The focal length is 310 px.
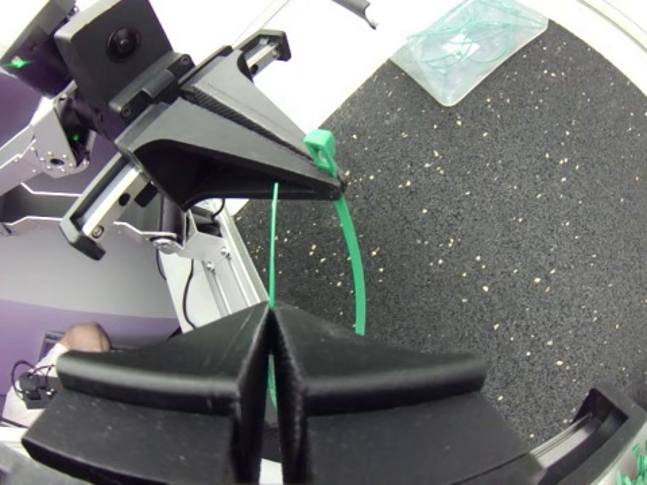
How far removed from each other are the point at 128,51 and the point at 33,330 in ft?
4.974

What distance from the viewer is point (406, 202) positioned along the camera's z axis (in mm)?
348

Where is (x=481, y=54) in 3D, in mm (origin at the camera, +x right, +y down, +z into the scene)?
(195, -211, 273)

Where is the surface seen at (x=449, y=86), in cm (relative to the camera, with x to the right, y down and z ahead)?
(15.2, -17.3, 29.9)

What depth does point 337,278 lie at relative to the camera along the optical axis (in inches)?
14.89

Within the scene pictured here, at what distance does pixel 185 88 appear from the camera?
11.7 cm

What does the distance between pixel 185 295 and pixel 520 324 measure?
0.548m

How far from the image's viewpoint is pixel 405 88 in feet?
1.208

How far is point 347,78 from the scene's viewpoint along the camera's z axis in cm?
43.4

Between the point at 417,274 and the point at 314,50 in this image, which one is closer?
the point at 417,274

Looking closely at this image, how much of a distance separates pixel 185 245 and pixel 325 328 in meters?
0.387

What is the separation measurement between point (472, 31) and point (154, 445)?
0.369m

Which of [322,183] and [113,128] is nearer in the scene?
[322,183]

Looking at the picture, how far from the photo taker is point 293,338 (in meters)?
0.067

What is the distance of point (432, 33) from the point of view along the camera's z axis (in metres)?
0.223

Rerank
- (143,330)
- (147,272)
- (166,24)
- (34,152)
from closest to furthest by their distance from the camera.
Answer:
(34,152) < (166,24) < (143,330) < (147,272)

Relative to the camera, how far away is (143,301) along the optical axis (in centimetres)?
136.1

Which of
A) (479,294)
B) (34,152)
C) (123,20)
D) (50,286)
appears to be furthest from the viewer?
(50,286)

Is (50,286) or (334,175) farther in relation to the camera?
(50,286)

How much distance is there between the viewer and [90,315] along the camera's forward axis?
1075 millimetres

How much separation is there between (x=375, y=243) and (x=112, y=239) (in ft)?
5.183

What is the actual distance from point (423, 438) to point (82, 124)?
0.250m

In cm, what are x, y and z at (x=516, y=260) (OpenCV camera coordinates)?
(20.2, 2.1, 27.2)
